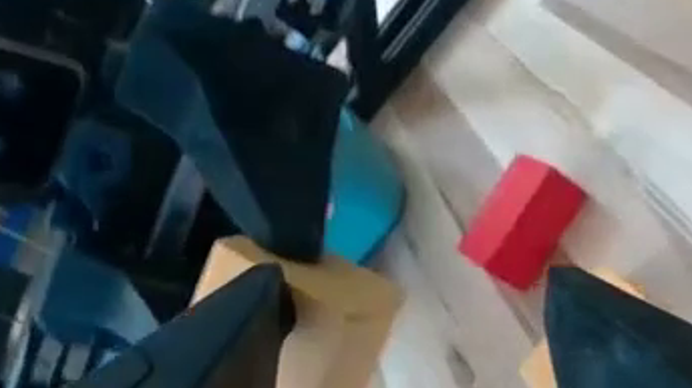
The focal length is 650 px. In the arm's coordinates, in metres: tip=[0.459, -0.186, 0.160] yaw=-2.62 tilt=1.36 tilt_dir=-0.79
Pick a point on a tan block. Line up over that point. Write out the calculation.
Tan block: pixel (314, 344)
Spot straight below the gripper: below the image
Offset right in the image ≈ -0.020 m
Offset up in the image ≈ -0.002 m
Image right, in the arm's axes = (cos(yaw), sin(yaw)) = (cos(-2.62), sin(-2.62)) = (-0.867, -0.498)
Image up, in the arm's axes = (-sin(yaw), cos(yaw)) = (0.498, -0.867)
Move = offset right × image right + offset up × image up = -0.020 × (-0.867, -0.498) + (-0.002) × (0.498, -0.867) = (0.016, 0.012) m
Goal = tip + move = (0.459, -0.186) + (0.016, 0.012) = (0.475, -0.174) m
Length of the move = √(0.016² + 0.012²) = 0.02000 m
Lined up before moving (within 0.02 m)? 0.02000 ≥ 0.02, so no
